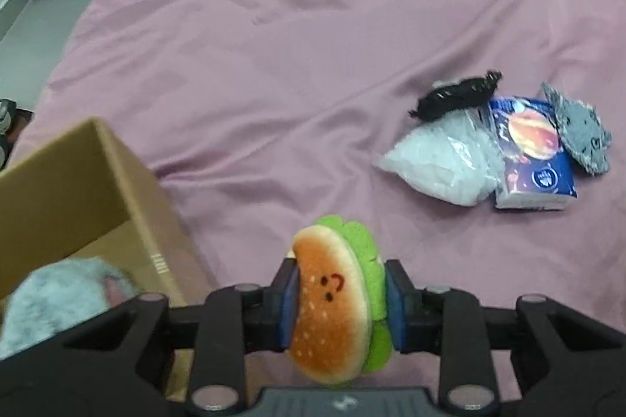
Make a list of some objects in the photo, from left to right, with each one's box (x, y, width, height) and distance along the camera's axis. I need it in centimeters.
1. white plastic bag: [377, 110, 127, 96], 24.5 cm
2. blue tissue pack: [483, 97, 94, 113], 24.7 cm
3. gray plush toy: [541, 82, 71, 93], 26.5 cm

